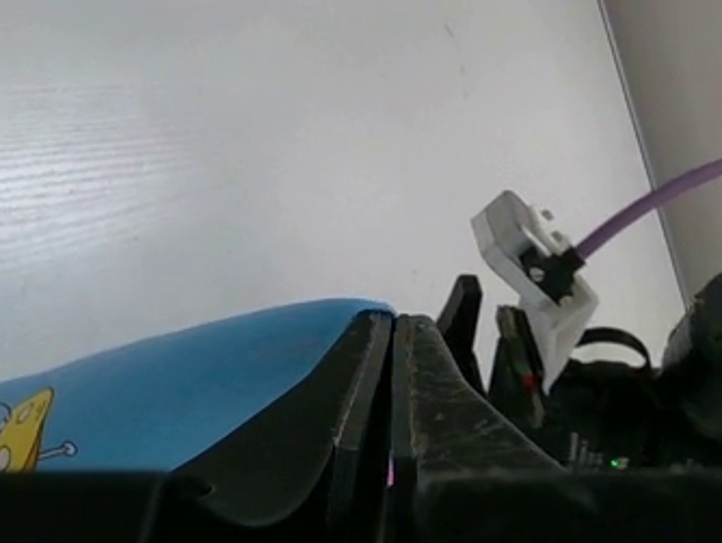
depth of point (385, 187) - 59.0 cm
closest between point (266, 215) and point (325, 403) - point (325, 403)
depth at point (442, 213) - 62.7 cm
